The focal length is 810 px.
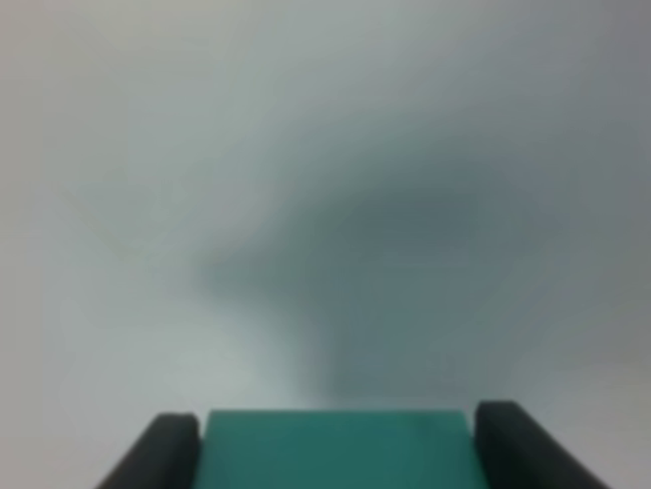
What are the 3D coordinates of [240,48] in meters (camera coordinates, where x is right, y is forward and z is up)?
(-0.018, 0.173, 0.042)

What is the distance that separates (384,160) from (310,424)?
0.069 m

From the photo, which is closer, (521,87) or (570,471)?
(570,471)

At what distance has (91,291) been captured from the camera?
18.5 centimetres

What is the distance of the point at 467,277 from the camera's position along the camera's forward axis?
0.586ft

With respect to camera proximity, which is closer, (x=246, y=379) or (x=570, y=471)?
(x=570, y=471)

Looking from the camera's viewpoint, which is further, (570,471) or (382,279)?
(382,279)

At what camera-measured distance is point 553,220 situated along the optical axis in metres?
0.176

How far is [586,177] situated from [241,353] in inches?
3.33

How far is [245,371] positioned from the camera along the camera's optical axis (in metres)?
0.186

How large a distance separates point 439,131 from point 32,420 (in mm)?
116

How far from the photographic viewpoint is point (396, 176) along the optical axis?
0.176 metres

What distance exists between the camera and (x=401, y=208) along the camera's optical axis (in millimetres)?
177

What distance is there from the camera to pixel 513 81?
17.1cm

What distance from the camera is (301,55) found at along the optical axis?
172 mm

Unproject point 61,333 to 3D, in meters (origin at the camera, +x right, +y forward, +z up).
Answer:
(-0.061, 0.188, -0.021)

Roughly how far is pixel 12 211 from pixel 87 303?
2.7 cm

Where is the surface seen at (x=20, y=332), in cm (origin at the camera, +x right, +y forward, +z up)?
(-7.1, 18.8, -2.1)

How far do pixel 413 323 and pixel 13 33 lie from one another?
10.8 cm

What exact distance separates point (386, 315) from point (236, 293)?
34 mm

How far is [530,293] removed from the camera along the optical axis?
179 mm
